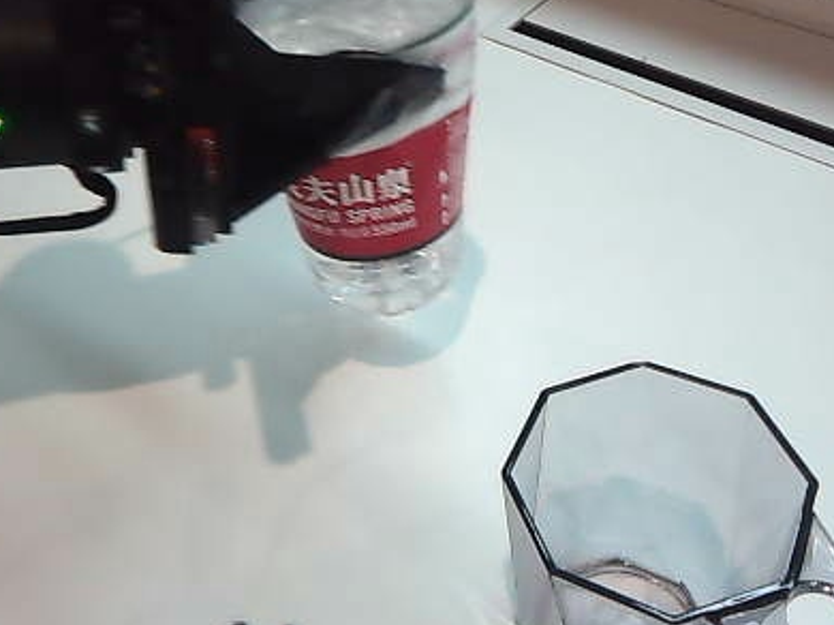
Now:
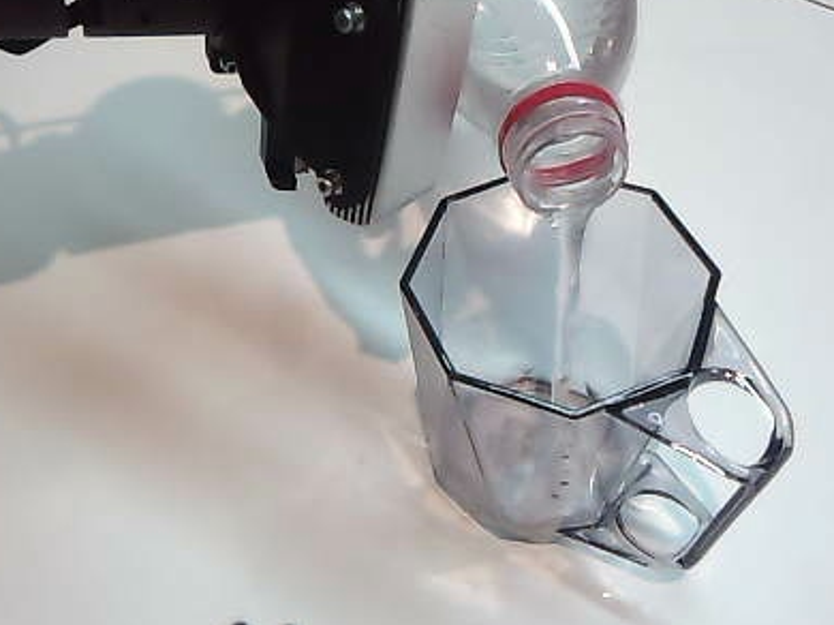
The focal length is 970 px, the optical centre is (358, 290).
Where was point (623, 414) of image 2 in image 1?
[722, 622]
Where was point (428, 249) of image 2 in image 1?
[530, 439]
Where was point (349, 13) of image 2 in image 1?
moved
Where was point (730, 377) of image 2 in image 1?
[828, 590]
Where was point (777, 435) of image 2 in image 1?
out of view
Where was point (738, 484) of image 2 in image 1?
out of view
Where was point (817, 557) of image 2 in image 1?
out of view
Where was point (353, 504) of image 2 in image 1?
out of view
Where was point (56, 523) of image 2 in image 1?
out of view
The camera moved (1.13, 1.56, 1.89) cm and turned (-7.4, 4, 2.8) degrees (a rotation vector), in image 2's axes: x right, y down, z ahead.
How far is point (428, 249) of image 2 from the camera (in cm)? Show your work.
Same point in image 1: (530, 439)
Lens distortion: small
Corrected for the turn = (530, 439) rotated by (7.4, -4, -2.8) degrees = (463, 305)
Disparity in y = 305 - 249 = 56 px
Pixels from centre = 305 - 290 = 15 px
Depth = (focal length · move down - pixels from centre · move ahead) / disparity = (970 · 1.56 - 15 · 1.89) / 56 = (1513.2 - 28.35) / 56 = 1484.85 / 56 = 26.5 cm
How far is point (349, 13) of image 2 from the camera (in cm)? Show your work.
Same point in image 1: it moved, so can't triangulate
Estimated depth ≈ 21.6 cm
